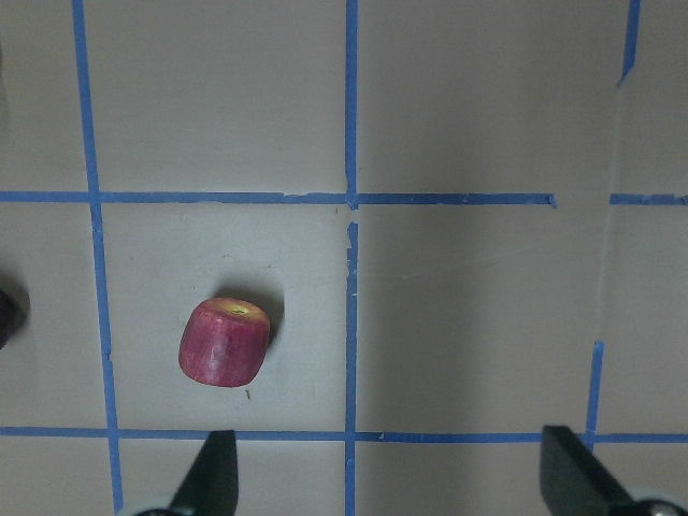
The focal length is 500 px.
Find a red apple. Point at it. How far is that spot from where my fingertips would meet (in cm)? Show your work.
Where the fingertips would meet: at (385, 438), depth ≈ 16.0 cm
Red apple: at (223, 348), depth ≈ 41.5 cm
Ahead = object depth − fingertip depth = 41.5 − 16.0 = 25.5 cm
Right of the fingertips ≈ -11.5 cm
Down from the fingertips ≈ 1.6 cm
Straight-line distance = √(ahead² + right² + down²) = √(25.5² + (-11.5)² + 1.6²) = 28.0 cm
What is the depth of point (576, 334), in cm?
47.9
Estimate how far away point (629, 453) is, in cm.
50.1
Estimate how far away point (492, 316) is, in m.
0.476
